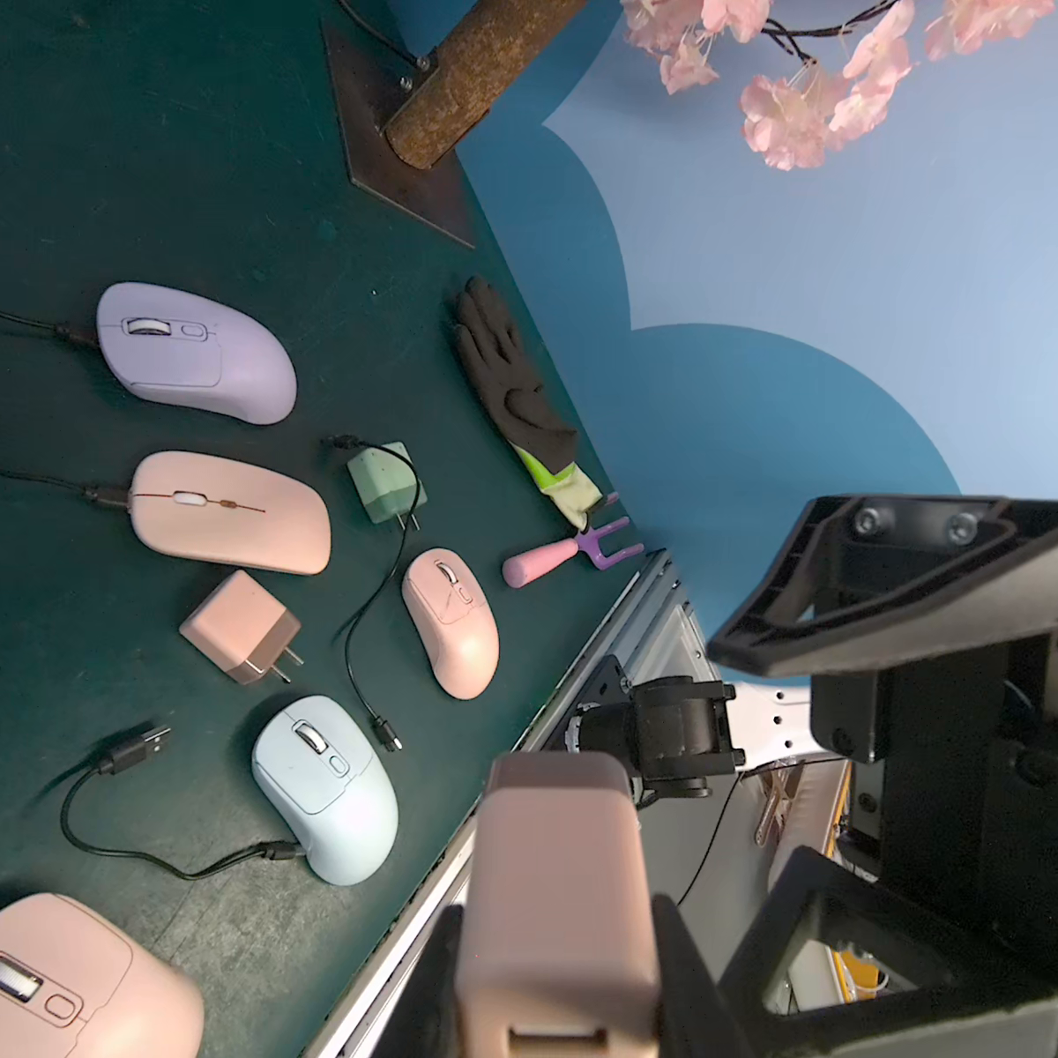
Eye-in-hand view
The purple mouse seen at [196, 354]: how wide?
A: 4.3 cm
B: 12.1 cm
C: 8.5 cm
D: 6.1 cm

D

